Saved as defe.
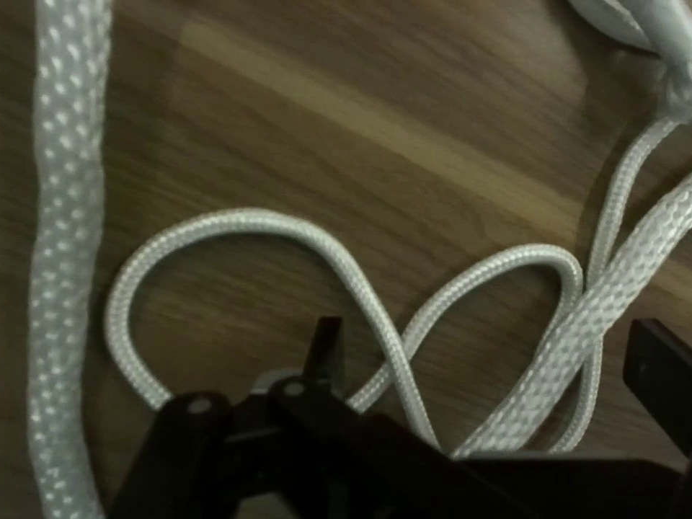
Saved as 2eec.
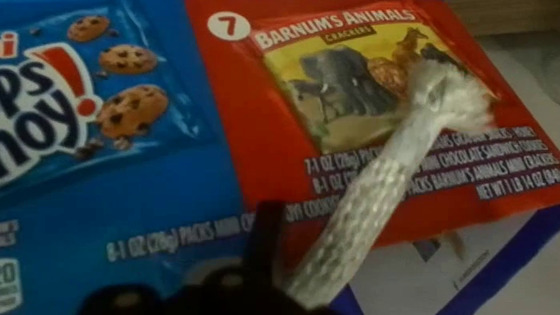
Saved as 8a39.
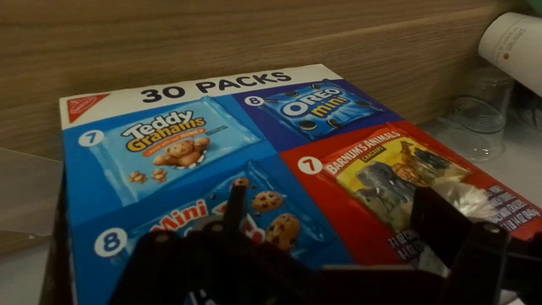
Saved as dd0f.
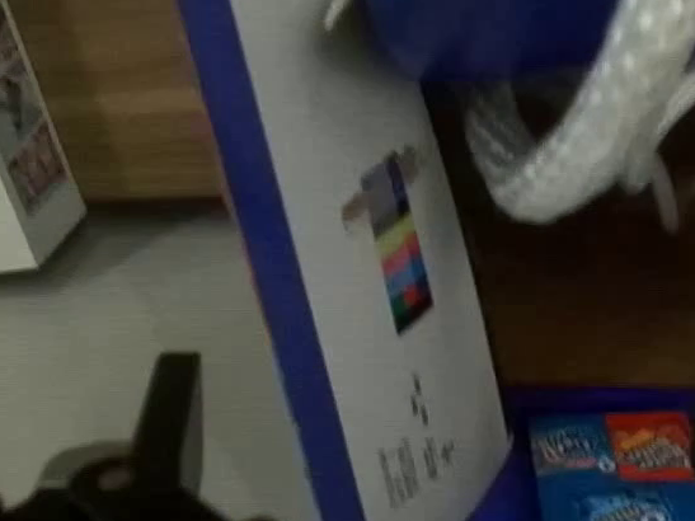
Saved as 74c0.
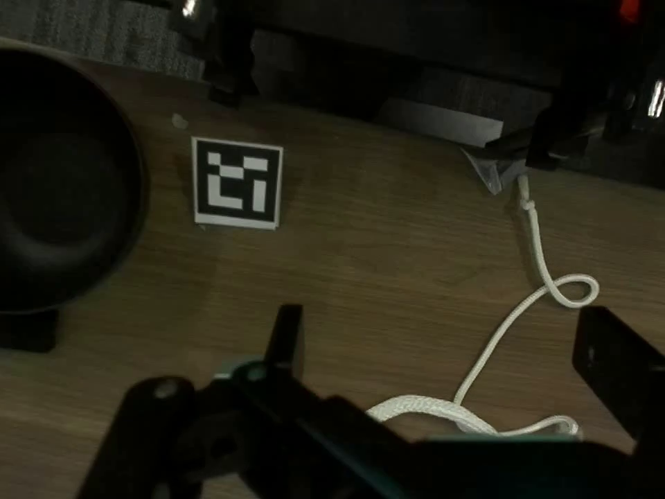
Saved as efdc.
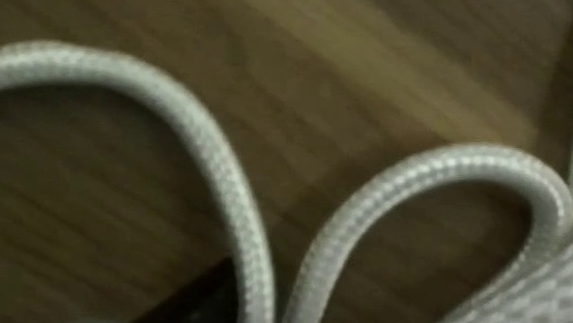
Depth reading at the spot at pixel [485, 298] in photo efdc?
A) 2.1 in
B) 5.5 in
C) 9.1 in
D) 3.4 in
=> B
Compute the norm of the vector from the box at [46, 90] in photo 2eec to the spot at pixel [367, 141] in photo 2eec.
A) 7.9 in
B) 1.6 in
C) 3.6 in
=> C
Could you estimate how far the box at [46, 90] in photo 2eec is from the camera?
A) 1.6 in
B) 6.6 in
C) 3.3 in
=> B
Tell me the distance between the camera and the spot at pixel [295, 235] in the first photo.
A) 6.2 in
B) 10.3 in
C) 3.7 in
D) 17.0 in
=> A
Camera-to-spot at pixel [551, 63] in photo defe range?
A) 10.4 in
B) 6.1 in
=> B
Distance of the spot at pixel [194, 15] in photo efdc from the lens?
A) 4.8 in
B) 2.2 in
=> A
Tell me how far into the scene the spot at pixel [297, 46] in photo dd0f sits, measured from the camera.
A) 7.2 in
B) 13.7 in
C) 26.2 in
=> A
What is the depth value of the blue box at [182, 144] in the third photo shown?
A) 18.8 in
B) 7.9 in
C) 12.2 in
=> B
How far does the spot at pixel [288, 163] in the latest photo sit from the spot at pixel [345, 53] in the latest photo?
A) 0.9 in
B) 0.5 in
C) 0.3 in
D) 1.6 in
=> A
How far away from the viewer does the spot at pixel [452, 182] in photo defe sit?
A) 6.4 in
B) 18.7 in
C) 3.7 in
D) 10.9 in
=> A
